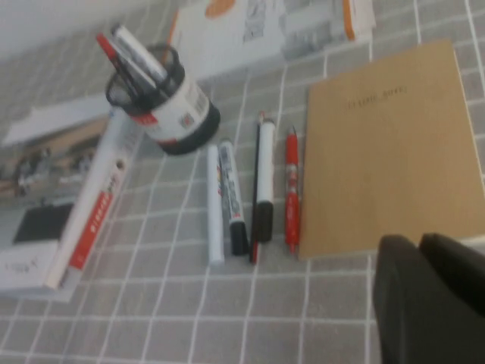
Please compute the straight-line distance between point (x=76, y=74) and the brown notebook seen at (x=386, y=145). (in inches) about 22.9 in
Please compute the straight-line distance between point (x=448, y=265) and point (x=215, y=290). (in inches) about 12.5 in
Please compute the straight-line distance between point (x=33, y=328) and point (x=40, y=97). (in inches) about 18.1 in
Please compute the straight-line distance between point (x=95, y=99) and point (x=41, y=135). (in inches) about 3.6 in
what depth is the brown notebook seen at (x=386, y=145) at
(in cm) about 38.9 cm
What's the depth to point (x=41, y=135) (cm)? about 63.7 cm
